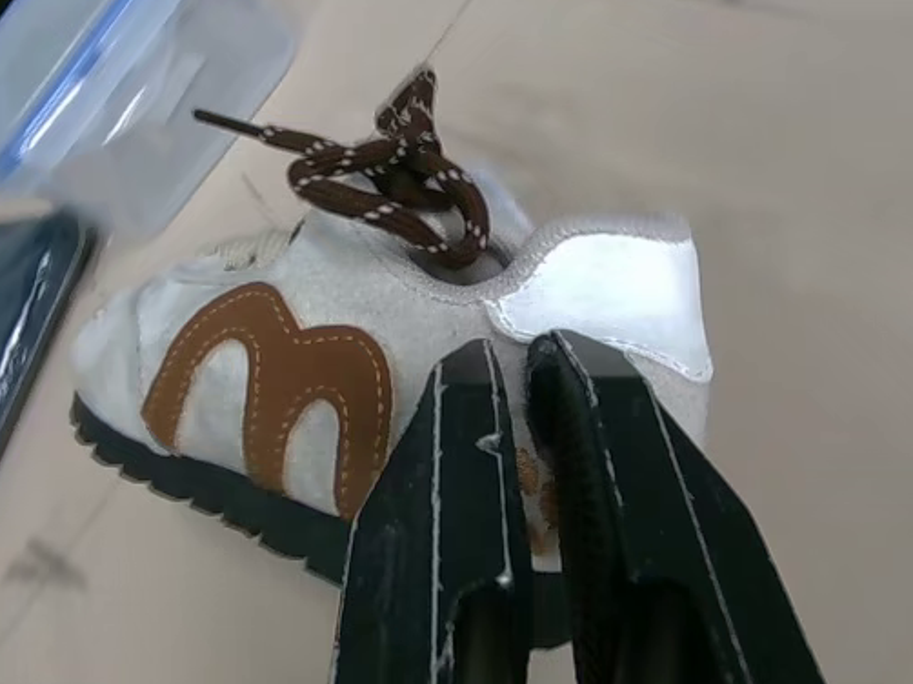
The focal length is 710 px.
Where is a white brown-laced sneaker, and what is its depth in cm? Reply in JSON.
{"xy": [251, 381], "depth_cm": 12.9}
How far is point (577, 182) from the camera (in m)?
0.191
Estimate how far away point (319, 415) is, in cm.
12.1
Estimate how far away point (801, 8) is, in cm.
17.7
